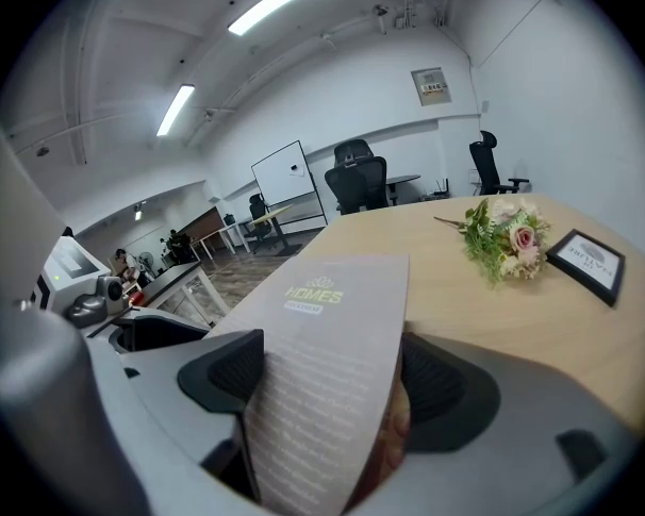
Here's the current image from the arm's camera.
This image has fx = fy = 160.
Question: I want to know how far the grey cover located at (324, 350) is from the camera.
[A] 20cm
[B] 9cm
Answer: B

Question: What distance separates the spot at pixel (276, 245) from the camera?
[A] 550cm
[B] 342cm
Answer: B

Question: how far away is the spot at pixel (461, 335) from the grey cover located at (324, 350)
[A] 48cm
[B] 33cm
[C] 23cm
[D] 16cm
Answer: D

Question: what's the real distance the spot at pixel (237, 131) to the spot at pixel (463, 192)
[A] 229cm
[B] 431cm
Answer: B

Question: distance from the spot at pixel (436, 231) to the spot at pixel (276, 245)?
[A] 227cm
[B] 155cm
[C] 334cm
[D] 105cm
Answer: C

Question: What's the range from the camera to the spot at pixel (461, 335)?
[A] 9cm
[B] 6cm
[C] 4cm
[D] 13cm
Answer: D

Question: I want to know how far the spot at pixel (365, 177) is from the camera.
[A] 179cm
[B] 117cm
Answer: B

